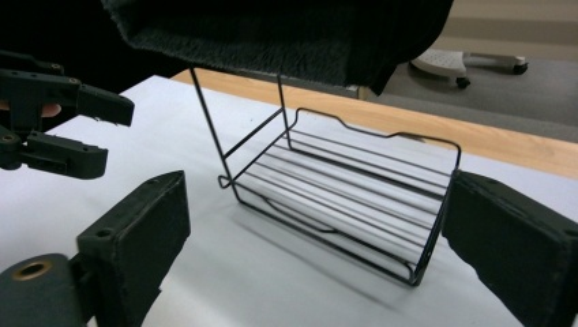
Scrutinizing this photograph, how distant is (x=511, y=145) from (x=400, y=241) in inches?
8.84

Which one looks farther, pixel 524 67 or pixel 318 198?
pixel 524 67

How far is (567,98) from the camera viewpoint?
1.387m

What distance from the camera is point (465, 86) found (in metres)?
1.571

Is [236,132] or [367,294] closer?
[367,294]

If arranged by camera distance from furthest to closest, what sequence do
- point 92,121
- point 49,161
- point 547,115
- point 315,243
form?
1. point 547,115
2. point 92,121
3. point 315,243
4. point 49,161

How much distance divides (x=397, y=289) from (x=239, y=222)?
6.44 inches

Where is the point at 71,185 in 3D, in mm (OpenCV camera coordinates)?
(-293, 31, 397)

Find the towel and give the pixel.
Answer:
[286, 34]

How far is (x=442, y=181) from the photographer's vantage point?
31.8cm

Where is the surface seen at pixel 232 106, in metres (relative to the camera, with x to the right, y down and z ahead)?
(-0.096, -0.096, 0.506)

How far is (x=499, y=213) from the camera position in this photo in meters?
0.072

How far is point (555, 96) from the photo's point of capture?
1417 millimetres

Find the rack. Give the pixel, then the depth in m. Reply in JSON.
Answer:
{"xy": [341, 198], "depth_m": 0.321}

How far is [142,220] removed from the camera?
0.220 ft

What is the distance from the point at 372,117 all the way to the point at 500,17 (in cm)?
100.9

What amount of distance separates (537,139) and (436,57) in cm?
150.1

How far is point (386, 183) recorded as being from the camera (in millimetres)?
329

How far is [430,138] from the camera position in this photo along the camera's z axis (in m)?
0.381
